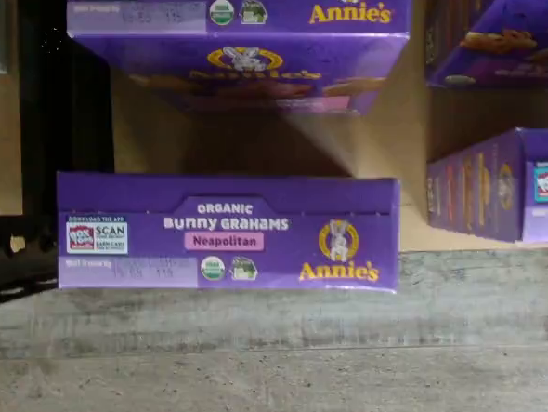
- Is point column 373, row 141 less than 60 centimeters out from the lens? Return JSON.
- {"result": true}
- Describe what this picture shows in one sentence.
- Several purple boxes of Annie's snacks sit on a tan surface, with grey wood-look planks along the bottom of the view.
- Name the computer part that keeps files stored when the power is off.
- The storage drive, such as an SSD.
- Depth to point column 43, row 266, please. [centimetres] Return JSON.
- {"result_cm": 33.3}
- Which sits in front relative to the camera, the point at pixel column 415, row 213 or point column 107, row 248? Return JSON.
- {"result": "point column 107, row 248"}
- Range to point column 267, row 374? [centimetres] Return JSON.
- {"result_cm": 49.2}
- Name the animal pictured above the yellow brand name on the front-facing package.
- A rabbit.
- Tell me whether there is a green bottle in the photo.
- No, there isn't one.
